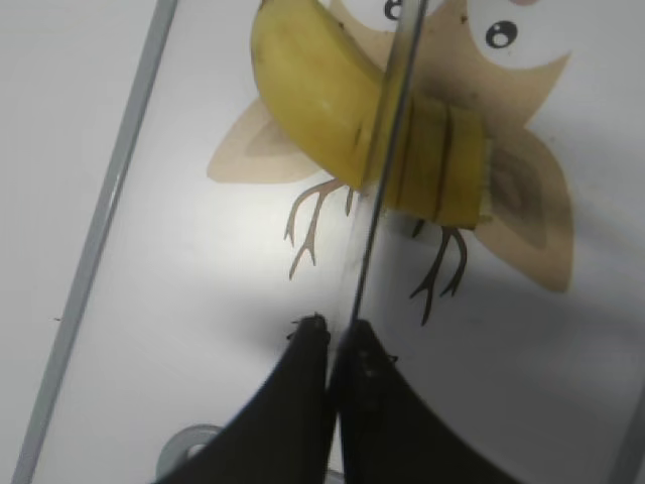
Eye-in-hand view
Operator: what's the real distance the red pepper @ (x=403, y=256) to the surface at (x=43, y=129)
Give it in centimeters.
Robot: I can't spot any red pepper.
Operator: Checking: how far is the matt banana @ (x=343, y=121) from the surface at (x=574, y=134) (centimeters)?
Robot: 8.2 centimeters
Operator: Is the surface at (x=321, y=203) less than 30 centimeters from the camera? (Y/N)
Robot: Y
